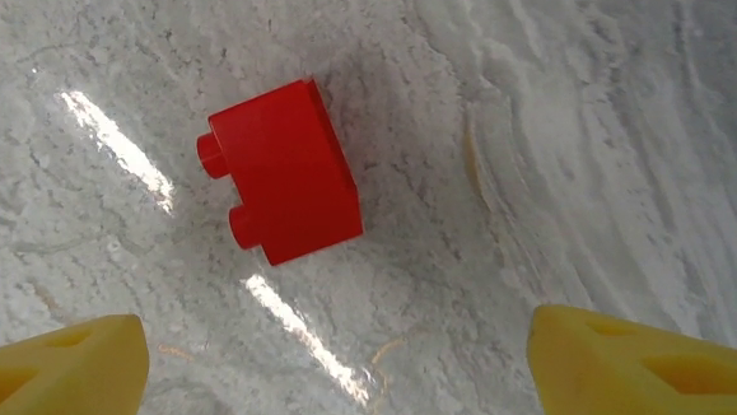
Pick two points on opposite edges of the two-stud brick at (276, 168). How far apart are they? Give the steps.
True size ≈ 3.1 cm
Endpoints: (249, 100), (310, 254)
Apparent size = √((310 - 249)² + (254 - 100)²) = 166 px
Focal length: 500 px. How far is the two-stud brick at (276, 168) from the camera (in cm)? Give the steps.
Distance from the camera = focal length · true size / apparent size = 500 · 3.1 / 166 = 9.3 cm
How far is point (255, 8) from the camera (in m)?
0.117
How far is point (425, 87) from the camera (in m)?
0.120
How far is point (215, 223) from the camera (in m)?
0.126
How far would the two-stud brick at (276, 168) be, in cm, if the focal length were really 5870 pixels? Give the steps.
Distance from the camera = focal length · true size / apparent size = 5870 · 3.1 / 166 = 109.6 cm
